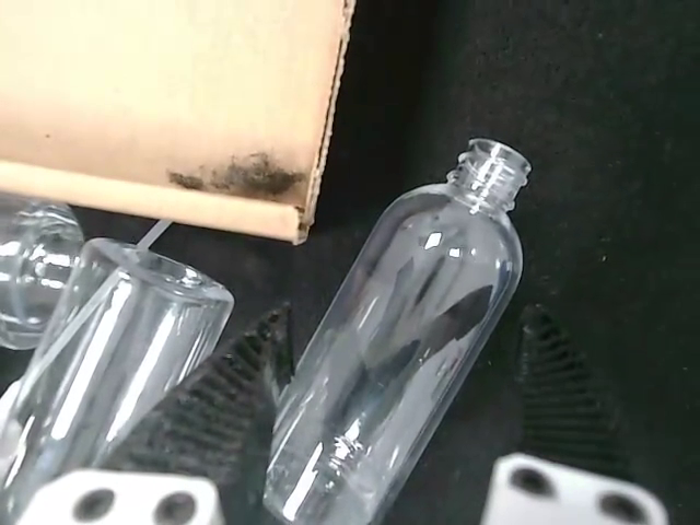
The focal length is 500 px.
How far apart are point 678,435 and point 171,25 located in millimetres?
205

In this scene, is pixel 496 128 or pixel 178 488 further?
pixel 496 128

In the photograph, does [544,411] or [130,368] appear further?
[130,368]

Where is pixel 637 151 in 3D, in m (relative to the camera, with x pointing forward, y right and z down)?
(0.155, 0.091, -0.033)

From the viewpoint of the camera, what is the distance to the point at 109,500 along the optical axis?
0.075 m

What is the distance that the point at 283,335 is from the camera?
0.388 feet

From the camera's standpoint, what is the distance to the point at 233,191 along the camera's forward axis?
0.493 ft

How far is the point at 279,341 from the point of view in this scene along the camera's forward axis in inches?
4.56

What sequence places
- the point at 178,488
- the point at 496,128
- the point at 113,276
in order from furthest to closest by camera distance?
the point at 496,128
the point at 113,276
the point at 178,488

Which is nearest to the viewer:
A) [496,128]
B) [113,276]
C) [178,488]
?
[178,488]

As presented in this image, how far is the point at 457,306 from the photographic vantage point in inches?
5.13

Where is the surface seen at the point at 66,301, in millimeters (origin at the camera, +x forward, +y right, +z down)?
(136, -76, 12)

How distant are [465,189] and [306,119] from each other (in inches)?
2.10

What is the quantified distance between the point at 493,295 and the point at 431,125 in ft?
0.190

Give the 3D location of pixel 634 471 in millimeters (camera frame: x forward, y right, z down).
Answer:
(80, 47, 35)

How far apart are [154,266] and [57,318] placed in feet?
0.096

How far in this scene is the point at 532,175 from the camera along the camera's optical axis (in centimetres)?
15.5

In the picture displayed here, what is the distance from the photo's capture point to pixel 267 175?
0.494ft

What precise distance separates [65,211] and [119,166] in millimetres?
21

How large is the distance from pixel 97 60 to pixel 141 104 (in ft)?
0.063

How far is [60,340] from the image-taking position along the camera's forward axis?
5.35 inches

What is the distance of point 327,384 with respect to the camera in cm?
14.0

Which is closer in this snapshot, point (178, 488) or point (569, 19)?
point (178, 488)
